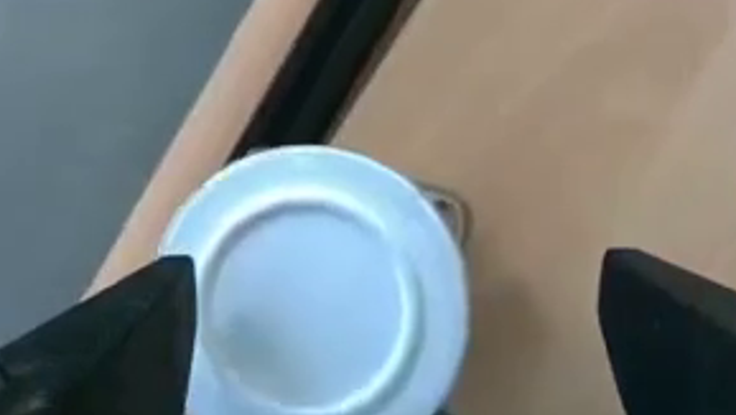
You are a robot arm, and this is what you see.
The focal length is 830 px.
1. Please estimate how far the white-lidded jar at column 319, row 309 lies from the surface at column 255, row 273. I need it in m. A rough figure will do. Tell me briefly.
roughly 0.01m
2. How far from the camera would you say the surface at column 559, row 113 is? I need it in m. A rough figure will do. Tell me briefly.
The camera is 0.21m from the surface at column 559, row 113.
3. Now find how far the surface at column 385, row 388 is from the surface at column 533, row 49. I need it in m. A rough figure will do. Tell me briefly.
I'd say 0.13m.
4. I need to know if the white-lidded jar at column 319, row 309 is closer than 0.06m to the camera.
No
